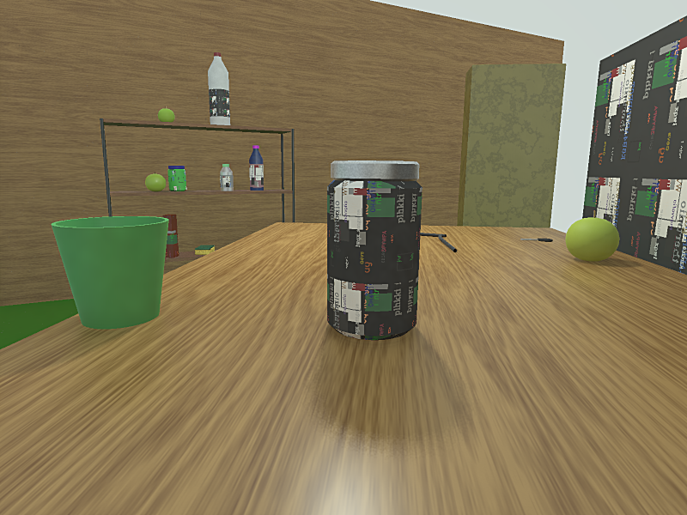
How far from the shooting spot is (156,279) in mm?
391

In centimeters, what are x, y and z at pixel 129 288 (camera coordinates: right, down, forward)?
(-17.8, 2.6, 36.9)

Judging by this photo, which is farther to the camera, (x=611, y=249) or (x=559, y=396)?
(x=611, y=249)

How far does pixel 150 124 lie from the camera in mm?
1827

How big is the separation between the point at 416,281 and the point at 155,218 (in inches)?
10.00

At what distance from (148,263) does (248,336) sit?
0.352 feet

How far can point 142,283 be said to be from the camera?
37.6 centimetres

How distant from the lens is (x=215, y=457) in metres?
0.208

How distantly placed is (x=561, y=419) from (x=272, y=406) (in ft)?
0.525

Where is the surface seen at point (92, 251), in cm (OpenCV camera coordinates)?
(-19.8, -0.5, 35.0)

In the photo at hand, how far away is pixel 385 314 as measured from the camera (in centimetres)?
34.5

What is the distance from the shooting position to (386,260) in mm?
336

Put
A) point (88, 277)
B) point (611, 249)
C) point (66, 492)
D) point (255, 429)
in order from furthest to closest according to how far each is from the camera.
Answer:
point (611, 249)
point (88, 277)
point (255, 429)
point (66, 492)

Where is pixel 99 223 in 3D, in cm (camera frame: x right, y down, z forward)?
(-23.0, -3.2, 41.8)

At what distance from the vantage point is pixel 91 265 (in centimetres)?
35.3

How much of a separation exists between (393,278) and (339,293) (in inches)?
1.78

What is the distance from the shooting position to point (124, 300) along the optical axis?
370 millimetres

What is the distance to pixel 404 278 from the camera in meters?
0.346

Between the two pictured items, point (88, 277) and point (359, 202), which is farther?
point (88, 277)

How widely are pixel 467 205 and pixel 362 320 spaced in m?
2.184

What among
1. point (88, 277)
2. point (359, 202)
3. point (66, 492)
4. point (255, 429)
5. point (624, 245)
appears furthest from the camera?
point (624, 245)

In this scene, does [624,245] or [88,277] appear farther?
[624,245]

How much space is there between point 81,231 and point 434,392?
288 mm
